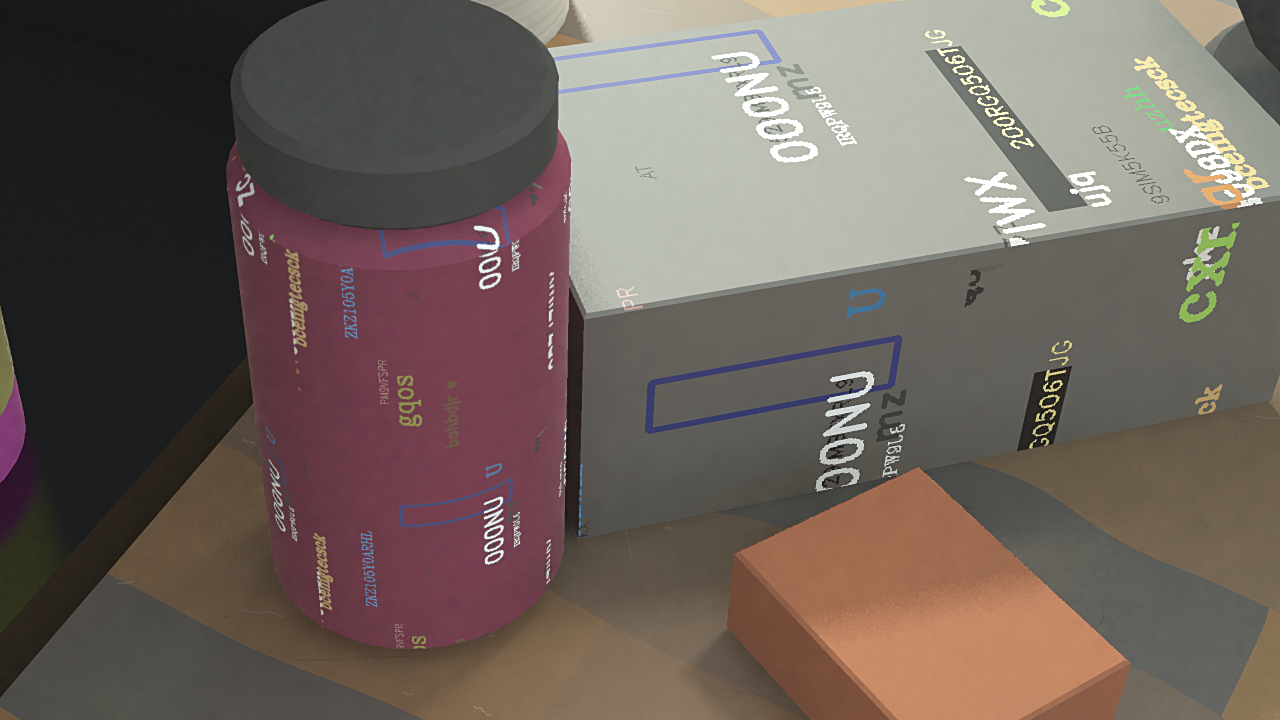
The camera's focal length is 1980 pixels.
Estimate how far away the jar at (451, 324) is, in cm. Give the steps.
Real size ≈ 5.9 cm
Opposite edges: (244, 324), (567, 324)
Size in the image = 567 - 244 = 323 px
Depth = focal length × real size / size in the image = 1980 × 5.9 / 323 = 36.2 cm
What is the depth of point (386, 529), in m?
0.373
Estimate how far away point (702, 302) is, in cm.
39.4
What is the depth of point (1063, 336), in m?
0.433
